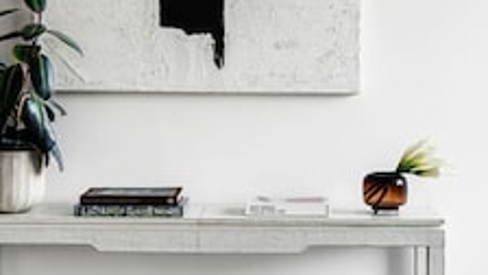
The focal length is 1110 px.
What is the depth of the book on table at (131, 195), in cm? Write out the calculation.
Opposite edges: (80, 196), (182, 196)
Physical size ≈ 33.4 cm
Size in pixels = 182 - 80 = 102 px
Distance from the camera = focal length × physical size / size in pixels = 1110 × 33.4 / 102 = 363.5 cm
